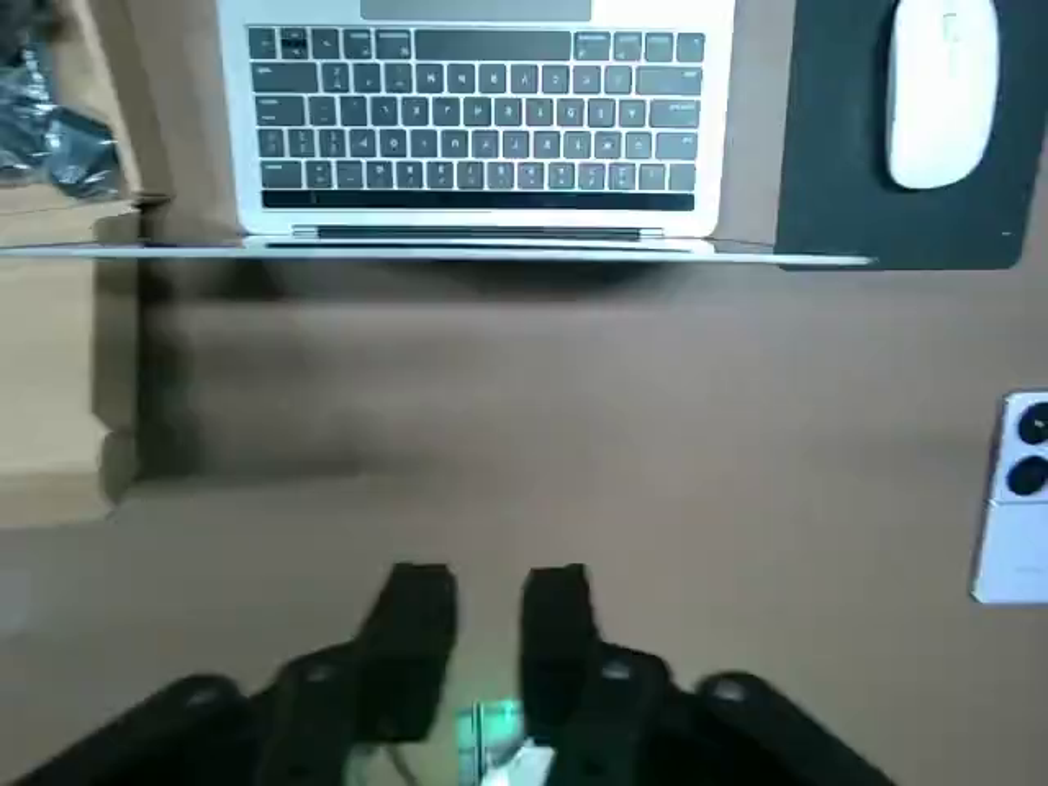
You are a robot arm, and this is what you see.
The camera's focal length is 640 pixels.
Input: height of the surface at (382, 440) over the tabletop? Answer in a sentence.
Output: The surface at (382, 440) is 0.0cm above the tabletop.
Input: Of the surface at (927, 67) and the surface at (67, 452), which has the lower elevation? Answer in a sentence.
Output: Of the surface at (927, 67) and the surface at (67, 452), the surface at (927, 67) is lower.
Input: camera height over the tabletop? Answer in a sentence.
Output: The lens's height over the tabletop is 42.5cm.
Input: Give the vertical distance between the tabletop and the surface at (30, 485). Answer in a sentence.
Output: The surface at (30, 485) is 9.6cm above the tabletop.
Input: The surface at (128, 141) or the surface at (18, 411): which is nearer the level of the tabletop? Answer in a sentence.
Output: Of the surface at (128, 141) and the surface at (18, 411), the surface at (128, 141) is lower.
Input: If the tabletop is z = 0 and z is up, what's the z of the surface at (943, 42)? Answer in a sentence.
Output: The surface at (943, 42) is 2.4cm above the tabletop.
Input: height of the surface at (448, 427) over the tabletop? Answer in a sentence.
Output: Relative to the tabletop, the height of the surface at (448, 427) is 0.0cm.
